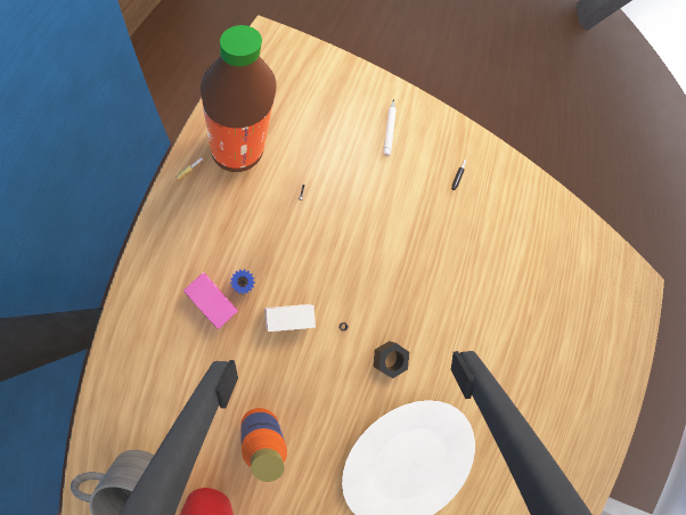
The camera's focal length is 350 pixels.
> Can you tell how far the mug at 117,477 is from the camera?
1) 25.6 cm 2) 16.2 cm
1) 25.6 cm
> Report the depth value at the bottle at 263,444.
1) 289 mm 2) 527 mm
1) 289 mm
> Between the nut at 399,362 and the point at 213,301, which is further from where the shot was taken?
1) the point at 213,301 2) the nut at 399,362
2) the nut at 399,362
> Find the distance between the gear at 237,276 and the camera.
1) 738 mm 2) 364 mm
2) 364 mm
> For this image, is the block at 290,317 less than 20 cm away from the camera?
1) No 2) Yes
1) No
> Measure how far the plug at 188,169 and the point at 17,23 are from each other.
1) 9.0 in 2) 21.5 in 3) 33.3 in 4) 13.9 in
4) 13.9 in
